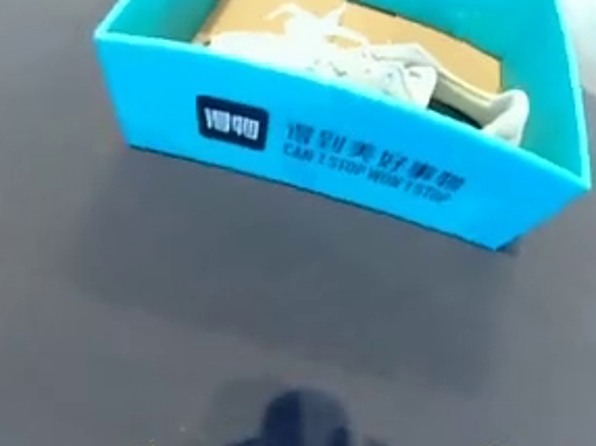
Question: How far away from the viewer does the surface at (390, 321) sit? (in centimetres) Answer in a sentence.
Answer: The estimated depth of the surface at (390, 321) from the camera is 35.6 centimetres.

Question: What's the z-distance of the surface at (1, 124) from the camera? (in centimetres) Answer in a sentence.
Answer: The surface at (1, 124) is at a depth of 38.9 centimetres.

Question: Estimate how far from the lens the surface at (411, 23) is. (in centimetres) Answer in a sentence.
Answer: The range from the camera to the surface at (411, 23) is 50.4 centimetres.

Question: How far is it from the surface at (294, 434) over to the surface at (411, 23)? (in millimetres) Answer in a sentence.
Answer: The actual distance between the surface at (294, 434) and the surface at (411, 23) is close to 482 millimetres.

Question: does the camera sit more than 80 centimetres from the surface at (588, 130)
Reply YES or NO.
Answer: NO

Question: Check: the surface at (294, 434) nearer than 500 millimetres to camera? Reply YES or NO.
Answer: YES

